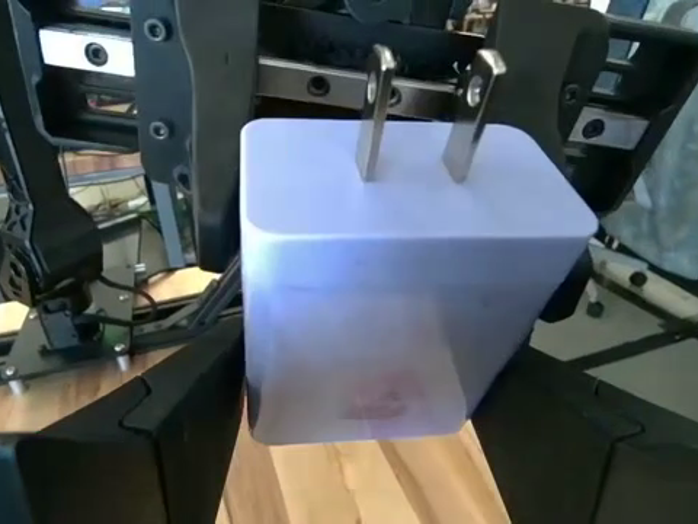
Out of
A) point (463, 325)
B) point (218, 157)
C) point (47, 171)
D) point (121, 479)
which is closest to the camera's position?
point (121, 479)

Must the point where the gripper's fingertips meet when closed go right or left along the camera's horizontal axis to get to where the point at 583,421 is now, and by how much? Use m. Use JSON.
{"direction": "right", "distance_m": 0.031}

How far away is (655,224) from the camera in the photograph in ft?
8.42

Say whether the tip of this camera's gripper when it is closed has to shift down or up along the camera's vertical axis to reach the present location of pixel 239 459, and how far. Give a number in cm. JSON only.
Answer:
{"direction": "down", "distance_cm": 14.8}

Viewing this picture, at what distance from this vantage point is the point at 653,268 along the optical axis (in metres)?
2.76

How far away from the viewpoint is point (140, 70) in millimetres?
108

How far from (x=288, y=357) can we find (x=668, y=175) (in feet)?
9.32

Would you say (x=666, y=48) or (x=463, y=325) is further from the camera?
(x=666, y=48)

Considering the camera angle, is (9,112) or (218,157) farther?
(9,112)

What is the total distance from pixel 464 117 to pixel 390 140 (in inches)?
0.47

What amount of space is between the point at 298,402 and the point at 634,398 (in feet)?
0.18

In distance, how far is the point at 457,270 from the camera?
64 millimetres

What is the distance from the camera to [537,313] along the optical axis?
7.4cm

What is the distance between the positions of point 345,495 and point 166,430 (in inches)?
13.47

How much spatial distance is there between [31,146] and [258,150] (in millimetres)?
414

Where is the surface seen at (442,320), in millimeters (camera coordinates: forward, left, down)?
(72, -14, 9)

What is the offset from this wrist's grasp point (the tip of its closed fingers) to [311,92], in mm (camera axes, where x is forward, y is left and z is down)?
(18, 11, -66)

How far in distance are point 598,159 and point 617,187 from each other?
11 mm

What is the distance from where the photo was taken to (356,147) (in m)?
0.07

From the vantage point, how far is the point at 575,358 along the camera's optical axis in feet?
7.03

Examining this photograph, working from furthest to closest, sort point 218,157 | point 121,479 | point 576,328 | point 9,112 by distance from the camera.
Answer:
point 576,328 > point 9,112 > point 218,157 > point 121,479

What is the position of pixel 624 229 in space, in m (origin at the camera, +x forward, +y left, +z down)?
(2.782, -1.553, -0.185)

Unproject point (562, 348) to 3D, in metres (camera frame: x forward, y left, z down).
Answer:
(2.209, -0.962, 0.394)

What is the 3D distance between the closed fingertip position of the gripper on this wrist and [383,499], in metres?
0.30

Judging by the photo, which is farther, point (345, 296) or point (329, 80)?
point (329, 80)

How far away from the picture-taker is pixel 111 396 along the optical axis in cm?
6.6

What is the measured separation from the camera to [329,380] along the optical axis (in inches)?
3.23
